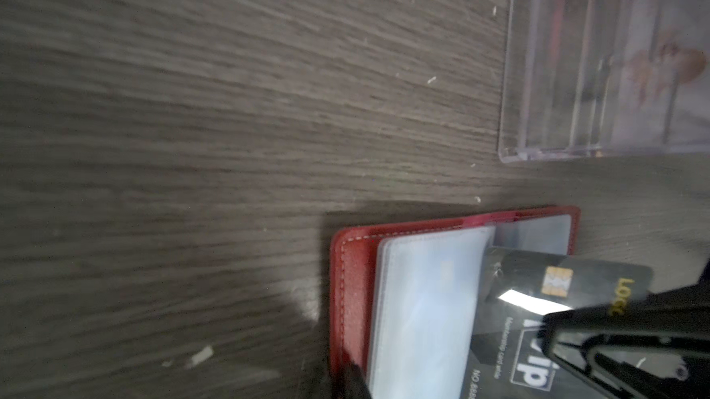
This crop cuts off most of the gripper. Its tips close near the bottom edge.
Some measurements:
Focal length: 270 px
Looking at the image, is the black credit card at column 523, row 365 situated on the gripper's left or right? right
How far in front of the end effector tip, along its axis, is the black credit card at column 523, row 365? around 16 mm
